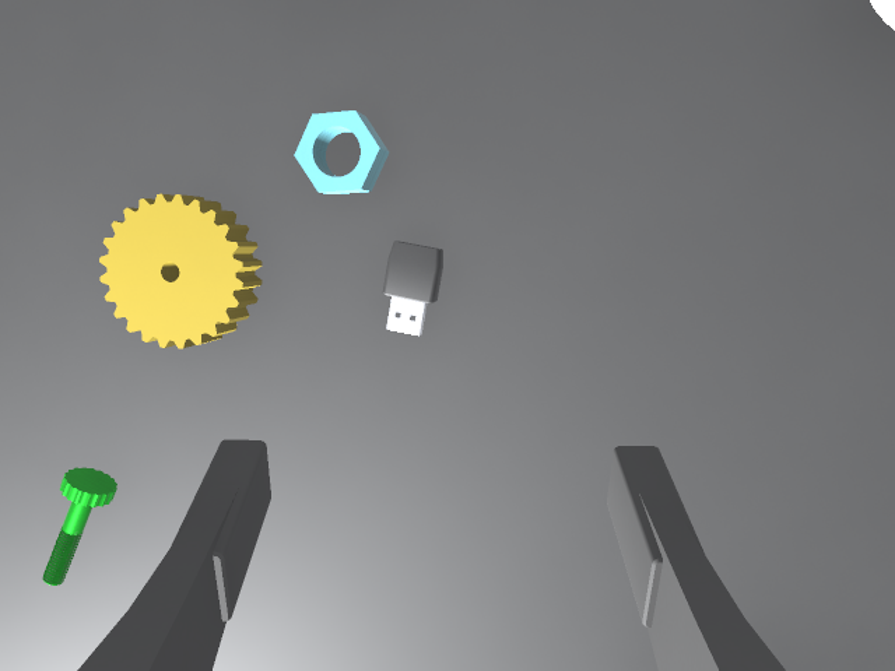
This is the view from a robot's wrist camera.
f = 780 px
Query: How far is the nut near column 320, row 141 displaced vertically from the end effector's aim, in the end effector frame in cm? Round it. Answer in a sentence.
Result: In end-effector coordinates, the vertical delta from the gripper's pointing axis to the nut near column 320, row 141 is 4 cm up.
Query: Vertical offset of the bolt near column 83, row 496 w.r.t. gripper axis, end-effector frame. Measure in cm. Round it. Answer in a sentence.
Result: The up/down offset of the bolt near column 83, row 496 from the tool axis, in the end effector's frame, is 8 cm down.
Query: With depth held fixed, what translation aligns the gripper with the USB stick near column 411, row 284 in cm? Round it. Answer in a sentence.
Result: To aim the arm at the USB stick near column 411, row 284, jog it 1 cm to the left and 0 cm up.
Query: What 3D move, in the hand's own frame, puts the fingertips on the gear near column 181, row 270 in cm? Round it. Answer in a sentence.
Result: The fingertips will meet the gear near column 181, row 270 after a gripper-frame move of 9 cm to the left, 0 cm up and 12 cm forward.
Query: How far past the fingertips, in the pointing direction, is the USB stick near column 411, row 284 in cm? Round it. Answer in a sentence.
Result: Along the tool axis, the USB stick near column 411, row 284 sits beyond the tool tip by 11 cm.
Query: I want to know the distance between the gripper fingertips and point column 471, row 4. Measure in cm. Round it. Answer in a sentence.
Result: The gap from the gripper tips to point column 471, row 4 is around 17 cm.
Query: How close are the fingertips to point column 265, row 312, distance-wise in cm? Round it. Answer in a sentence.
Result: From the end effector fingertips to point column 265, row 312 it is 14 cm.
